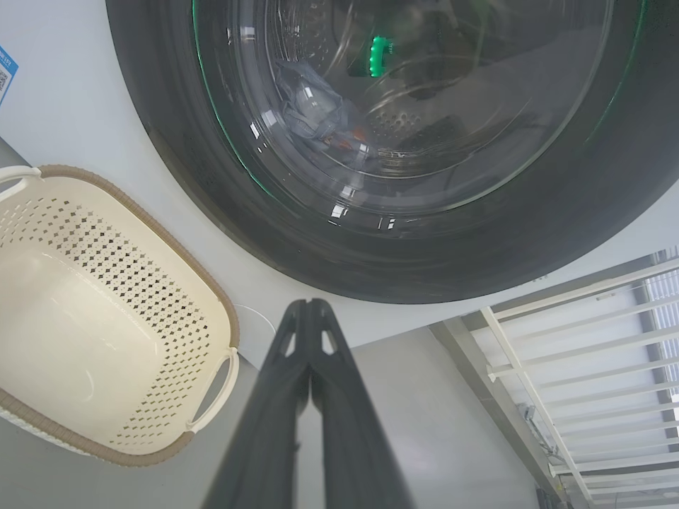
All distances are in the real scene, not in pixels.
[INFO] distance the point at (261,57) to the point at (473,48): 196 millimetres.
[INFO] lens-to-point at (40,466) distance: 322 millimetres.
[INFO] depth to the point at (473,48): 306 millimetres.
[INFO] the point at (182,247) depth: 419 millimetres.
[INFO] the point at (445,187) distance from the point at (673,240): 215 millimetres.
